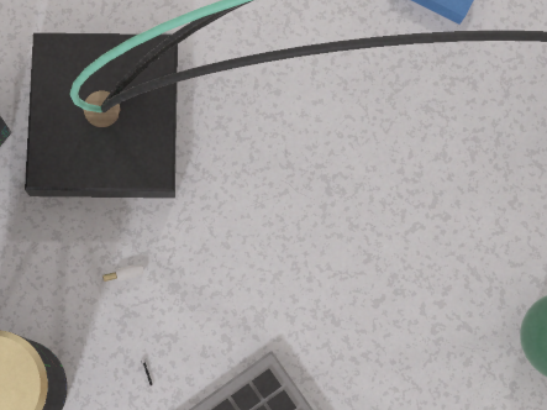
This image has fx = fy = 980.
distance from camera to the plug seen at (125, 273) = 75.0 centimeters
the surface at (150, 59) z distance from camera = 69.9 centimeters
range delta the surface at (35, 284) minus the surface at (11, 393) = 12.3 centimeters
